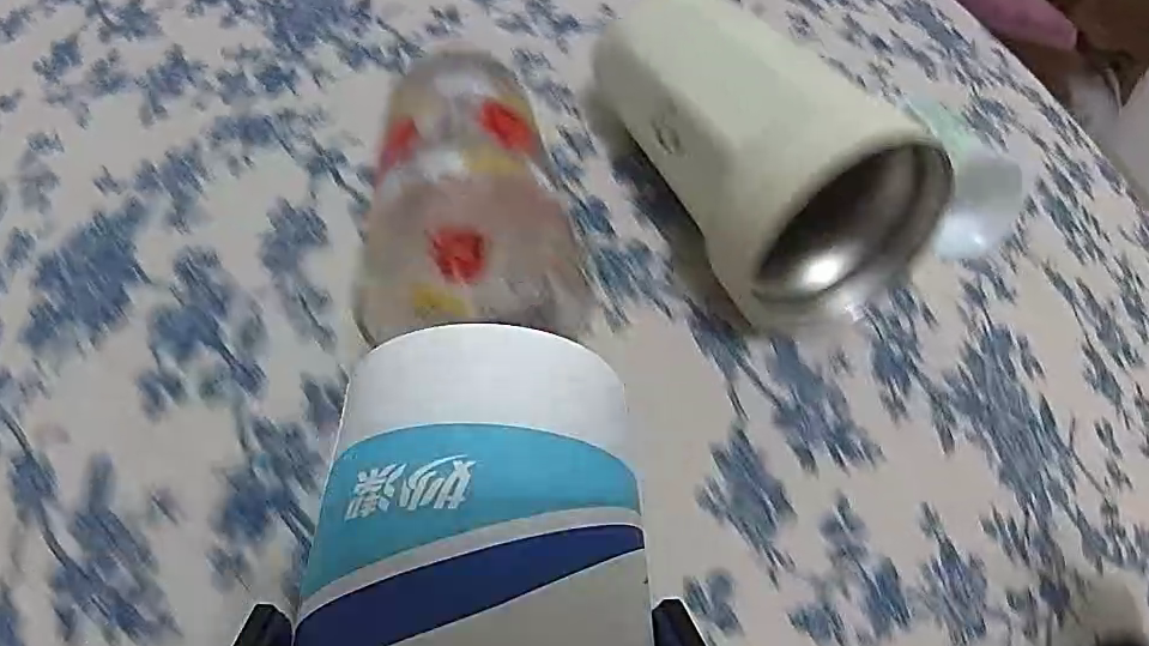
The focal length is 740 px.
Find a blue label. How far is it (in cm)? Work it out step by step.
Position in the image: (401, 489)
Opposite edges: (318, 523), (598, 448)
Size in pixels = √((598 − 318)² + (523 − 448)²) = 290 px
Physical size ≈ 4.3 cm
Distance from the camera = focal length × physical size / size in pixels = 740 × 4.3 / 290 = 11.0 cm
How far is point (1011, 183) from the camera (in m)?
0.249
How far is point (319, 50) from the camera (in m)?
0.315
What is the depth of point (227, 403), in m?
0.219
